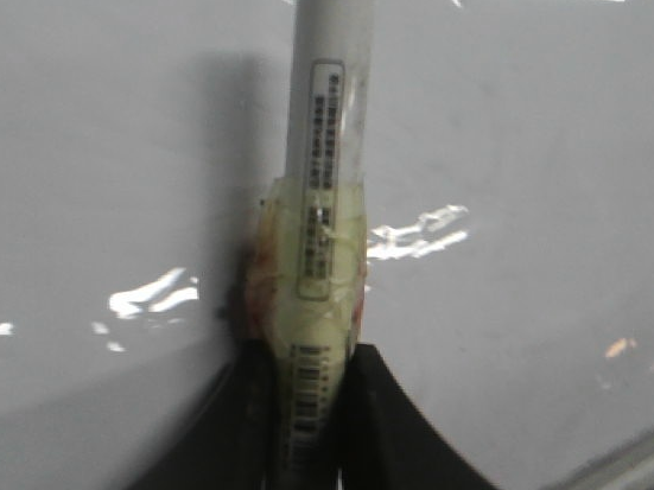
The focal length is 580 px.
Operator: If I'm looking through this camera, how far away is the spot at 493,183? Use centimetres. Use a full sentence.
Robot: From where the picture was taken, the spot at 493,183 is about 17 centimetres away.
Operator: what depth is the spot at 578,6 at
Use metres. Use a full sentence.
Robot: From where the picture was taken, the spot at 578,6 is about 0.20 metres away.
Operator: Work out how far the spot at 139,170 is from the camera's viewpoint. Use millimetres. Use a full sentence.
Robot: The estimated depth of the spot at 139,170 from the camera is 117 millimetres.
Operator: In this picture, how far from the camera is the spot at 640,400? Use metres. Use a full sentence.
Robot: The distance between the lens and the spot at 640,400 is 0.21 metres.
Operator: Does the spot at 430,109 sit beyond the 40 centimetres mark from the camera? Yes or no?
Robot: no
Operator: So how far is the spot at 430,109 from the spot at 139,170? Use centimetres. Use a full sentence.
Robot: A straight line from the spot at 430,109 to the spot at 139,170 would be 8 centimetres long.
